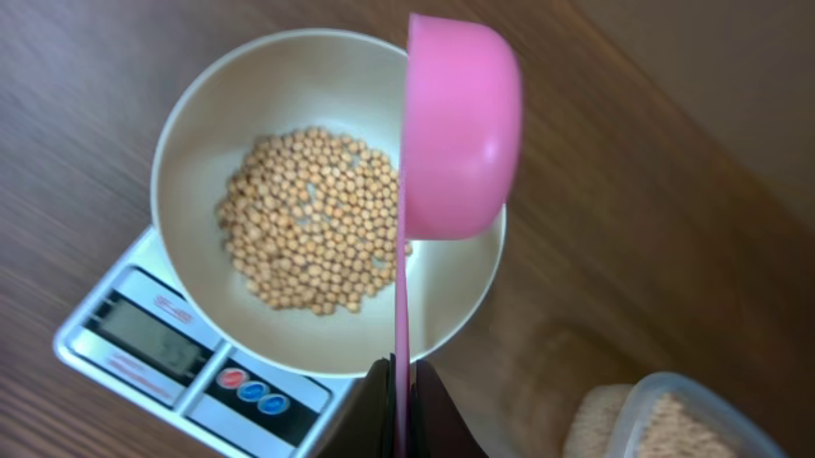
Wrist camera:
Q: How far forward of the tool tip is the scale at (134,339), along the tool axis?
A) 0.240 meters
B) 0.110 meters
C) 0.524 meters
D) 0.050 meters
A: B)
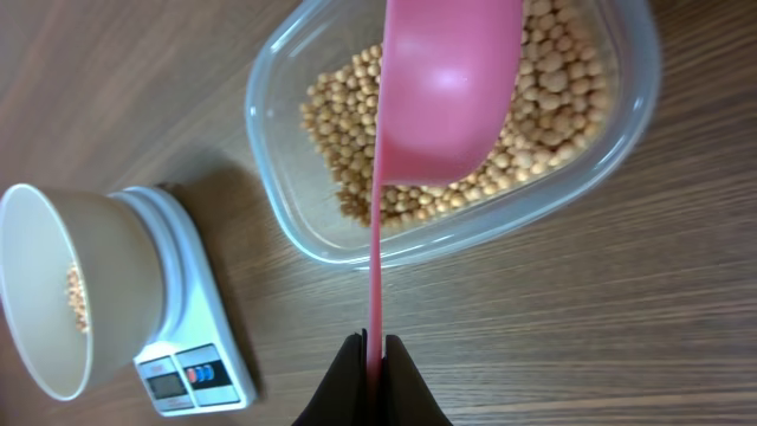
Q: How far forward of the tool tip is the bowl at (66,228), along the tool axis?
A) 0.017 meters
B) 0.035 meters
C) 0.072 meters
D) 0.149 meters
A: D)
